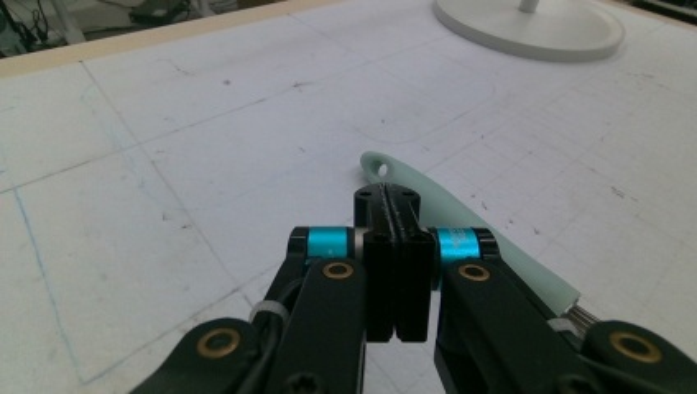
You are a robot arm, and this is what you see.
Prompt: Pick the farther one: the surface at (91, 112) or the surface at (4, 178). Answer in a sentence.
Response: Comparing the surface at (4, 178) and the surface at (91, 112), the more distant object is the surface at (91, 112).

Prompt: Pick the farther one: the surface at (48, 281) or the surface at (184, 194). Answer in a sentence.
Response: Comparing the surface at (184, 194) and the surface at (48, 281), the more distant object is the surface at (184, 194).

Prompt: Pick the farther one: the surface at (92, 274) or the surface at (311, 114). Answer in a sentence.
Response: Comparing the surface at (311, 114) and the surface at (92, 274), the more distant object is the surface at (311, 114).

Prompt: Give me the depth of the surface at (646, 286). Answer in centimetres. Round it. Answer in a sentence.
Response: Seen from the camera, the surface at (646, 286) lies at a depth of 18 centimeters.

